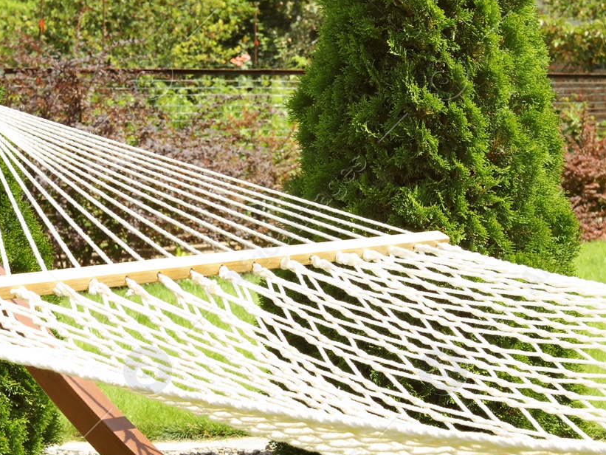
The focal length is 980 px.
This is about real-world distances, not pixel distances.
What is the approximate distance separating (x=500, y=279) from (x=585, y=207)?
6250 mm

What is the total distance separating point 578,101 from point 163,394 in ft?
27.6

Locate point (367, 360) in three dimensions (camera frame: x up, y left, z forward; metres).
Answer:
(-0.26, -0.12, 1.88)

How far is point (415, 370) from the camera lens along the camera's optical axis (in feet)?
5.42

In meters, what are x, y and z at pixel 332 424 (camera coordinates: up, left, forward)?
(-0.28, -0.04, 1.39)

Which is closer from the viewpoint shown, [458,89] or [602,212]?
[458,89]

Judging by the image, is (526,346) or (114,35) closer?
(526,346)

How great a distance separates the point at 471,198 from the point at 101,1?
31.6 ft

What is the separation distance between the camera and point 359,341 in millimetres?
3099

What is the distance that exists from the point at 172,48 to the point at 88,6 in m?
1.11

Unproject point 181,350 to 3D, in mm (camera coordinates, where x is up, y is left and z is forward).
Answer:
(-226, 224, 1797)

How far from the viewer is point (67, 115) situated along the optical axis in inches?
244

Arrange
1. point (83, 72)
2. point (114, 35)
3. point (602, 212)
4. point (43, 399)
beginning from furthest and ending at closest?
point (114, 35) > point (602, 212) > point (83, 72) > point (43, 399)

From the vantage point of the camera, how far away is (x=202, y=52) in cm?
1255

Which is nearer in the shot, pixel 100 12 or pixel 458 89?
pixel 458 89

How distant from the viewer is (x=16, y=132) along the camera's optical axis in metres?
2.53

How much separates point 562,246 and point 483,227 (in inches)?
15.1

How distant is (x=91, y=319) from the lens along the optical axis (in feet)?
6.12

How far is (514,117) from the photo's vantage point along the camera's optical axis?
311 centimetres

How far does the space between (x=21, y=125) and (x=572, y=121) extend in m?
7.09

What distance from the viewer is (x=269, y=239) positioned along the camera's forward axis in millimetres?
2523

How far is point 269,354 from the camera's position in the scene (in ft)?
6.00

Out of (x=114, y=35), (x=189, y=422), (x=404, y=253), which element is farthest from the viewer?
(x=114, y=35)
